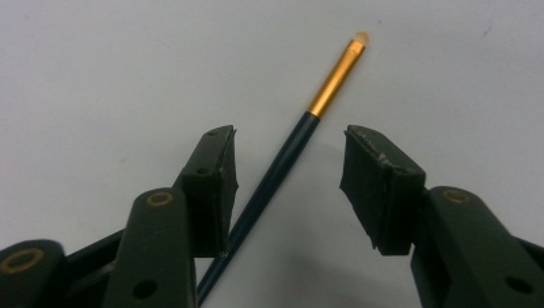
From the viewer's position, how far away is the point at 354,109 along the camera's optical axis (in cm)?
12.5

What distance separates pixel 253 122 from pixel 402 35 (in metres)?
0.073

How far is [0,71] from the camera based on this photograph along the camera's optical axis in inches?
5.08

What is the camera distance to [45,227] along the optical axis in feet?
0.417

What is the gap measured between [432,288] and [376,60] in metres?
0.092

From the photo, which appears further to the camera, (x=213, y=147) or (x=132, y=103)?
(x=132, y=103)

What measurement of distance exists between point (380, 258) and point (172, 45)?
0.417 feet

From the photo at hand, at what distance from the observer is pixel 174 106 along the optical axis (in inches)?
5.00

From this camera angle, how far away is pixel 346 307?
123mm

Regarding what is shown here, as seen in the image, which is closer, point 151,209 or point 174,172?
point 151,209

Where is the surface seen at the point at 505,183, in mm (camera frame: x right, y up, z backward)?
(97, -12, -122)

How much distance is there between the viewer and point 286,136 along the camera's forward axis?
125mm

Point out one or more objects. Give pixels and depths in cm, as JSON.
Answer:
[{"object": "dark blue pencil", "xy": [281, 166], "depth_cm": 12.3}]

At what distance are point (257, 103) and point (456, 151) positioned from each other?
0.283 feet

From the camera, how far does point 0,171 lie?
0.128 metres

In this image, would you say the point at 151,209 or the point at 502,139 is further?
the point at 502,139

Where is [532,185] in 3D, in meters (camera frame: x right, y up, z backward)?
(0.108, -0.013, -0.122)

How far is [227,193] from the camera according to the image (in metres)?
0.085
